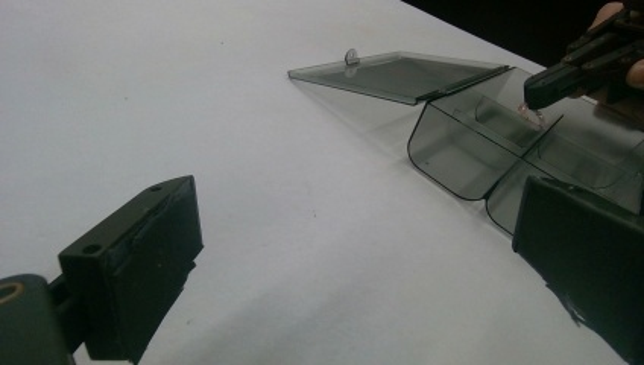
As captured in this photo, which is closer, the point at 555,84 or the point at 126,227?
the point at 126,227

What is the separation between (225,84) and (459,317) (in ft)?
0.719

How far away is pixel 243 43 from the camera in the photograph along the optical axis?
0.317 meters

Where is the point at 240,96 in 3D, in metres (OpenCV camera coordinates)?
(-0.060, -0.064, 0.244)

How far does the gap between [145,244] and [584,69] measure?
0.337m

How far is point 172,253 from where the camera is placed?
2.95 inches

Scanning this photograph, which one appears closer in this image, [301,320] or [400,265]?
[301,320]

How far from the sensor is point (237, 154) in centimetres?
19.5

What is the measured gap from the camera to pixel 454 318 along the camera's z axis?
0.148 metres

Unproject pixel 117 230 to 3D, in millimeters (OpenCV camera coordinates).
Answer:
(-39, 9, 62)

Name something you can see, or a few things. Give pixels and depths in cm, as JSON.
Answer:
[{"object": "box", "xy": [448, 152], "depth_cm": 20.7}]

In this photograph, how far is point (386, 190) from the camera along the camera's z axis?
0.666 ft

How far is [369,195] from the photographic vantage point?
197mm

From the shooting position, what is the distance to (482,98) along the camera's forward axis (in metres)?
0.311

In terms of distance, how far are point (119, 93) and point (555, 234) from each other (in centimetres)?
24.0

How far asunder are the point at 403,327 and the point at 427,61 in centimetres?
35.1

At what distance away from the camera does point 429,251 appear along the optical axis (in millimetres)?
174
